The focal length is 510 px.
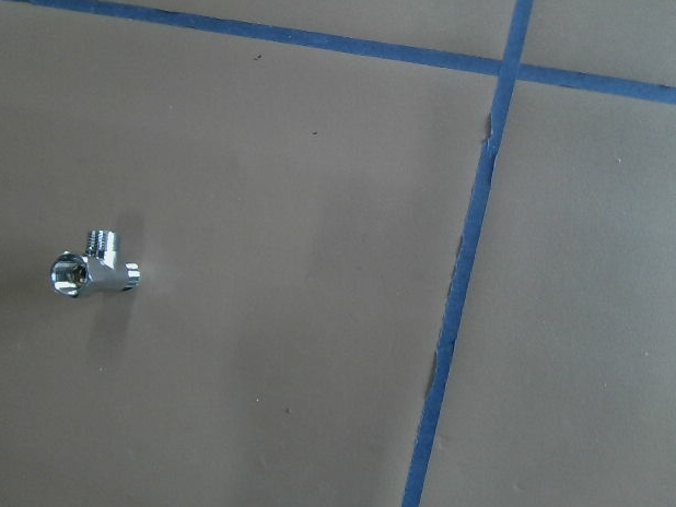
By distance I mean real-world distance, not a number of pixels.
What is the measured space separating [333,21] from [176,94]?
0.117 metres

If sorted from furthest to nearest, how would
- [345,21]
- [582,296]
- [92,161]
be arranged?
[92,161] → [345,21] → [582,296]

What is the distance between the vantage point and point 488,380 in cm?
30.7

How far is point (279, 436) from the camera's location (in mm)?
323

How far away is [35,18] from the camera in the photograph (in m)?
0.364

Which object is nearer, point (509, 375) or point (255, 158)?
point (509, 375)

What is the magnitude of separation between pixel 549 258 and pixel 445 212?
2.66 inches

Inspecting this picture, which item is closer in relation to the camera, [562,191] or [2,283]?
[562,191]

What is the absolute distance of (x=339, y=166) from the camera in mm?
326

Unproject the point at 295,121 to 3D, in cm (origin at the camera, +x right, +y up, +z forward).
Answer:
(-2.8, 8.7, 33.2)

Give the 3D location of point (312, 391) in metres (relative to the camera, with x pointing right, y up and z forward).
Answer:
(-0.016, -0.088, 0.322)

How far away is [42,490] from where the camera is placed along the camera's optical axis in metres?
0.345

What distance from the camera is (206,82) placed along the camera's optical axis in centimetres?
34.3

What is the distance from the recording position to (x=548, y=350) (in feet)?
0.993

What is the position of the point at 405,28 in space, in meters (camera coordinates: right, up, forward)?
(0.043, 0.145, 0.325)

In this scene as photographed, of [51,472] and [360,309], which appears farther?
[51,472]

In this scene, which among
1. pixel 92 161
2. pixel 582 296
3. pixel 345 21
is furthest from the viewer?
pixel 92 161

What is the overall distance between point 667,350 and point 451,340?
0.123 metres

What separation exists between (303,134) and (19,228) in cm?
21.4

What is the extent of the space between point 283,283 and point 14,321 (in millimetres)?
196

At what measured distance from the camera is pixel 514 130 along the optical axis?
0.312 meters

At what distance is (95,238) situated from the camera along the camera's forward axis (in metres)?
0.311

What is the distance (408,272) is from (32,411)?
0.276m
